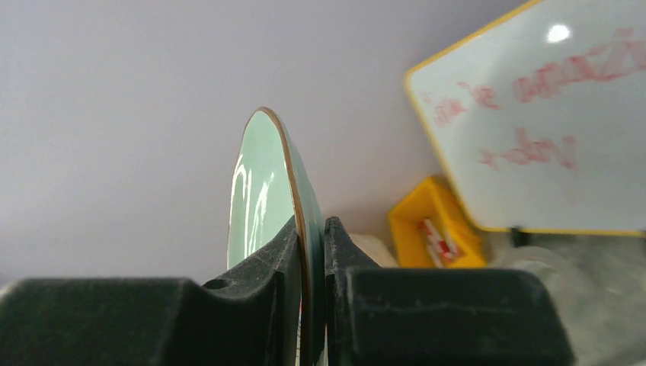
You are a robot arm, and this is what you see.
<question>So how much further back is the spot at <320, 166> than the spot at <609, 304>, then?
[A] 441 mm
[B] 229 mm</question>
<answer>[B] 229 mm</answer>
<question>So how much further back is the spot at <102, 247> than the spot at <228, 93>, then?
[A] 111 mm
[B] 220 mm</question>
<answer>[B] 220 mm</answer>
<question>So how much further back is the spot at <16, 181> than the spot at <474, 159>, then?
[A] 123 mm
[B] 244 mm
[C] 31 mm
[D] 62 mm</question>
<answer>[A] 123 mm</answer>
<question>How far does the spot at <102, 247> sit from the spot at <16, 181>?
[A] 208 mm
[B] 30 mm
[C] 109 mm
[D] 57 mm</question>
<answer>[A] 208 mm</answer>
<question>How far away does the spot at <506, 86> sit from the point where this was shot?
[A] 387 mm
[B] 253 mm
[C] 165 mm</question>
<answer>[A] 387 mm</answer>
